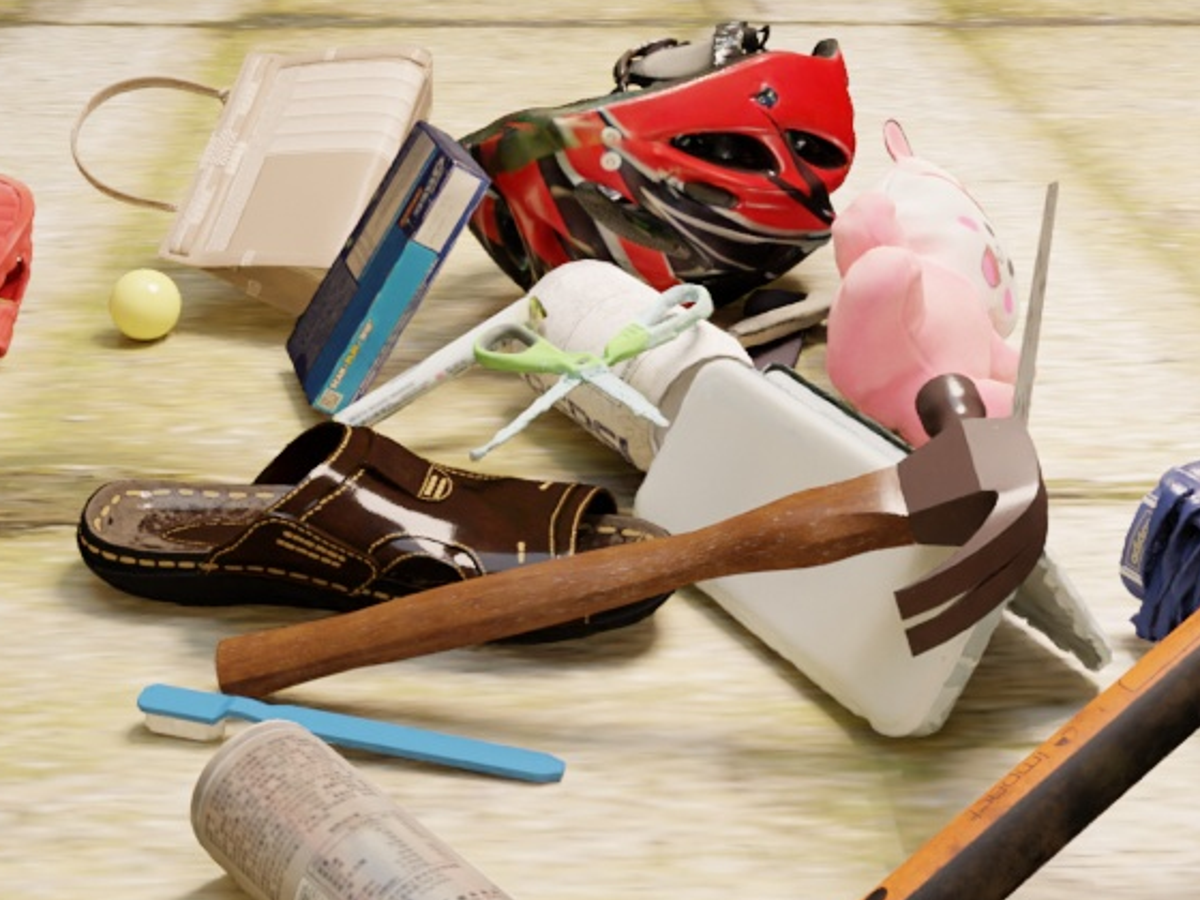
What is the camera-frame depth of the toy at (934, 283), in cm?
104.4
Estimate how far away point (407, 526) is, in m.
0.802
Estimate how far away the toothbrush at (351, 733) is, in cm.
74.3
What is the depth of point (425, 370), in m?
0.966
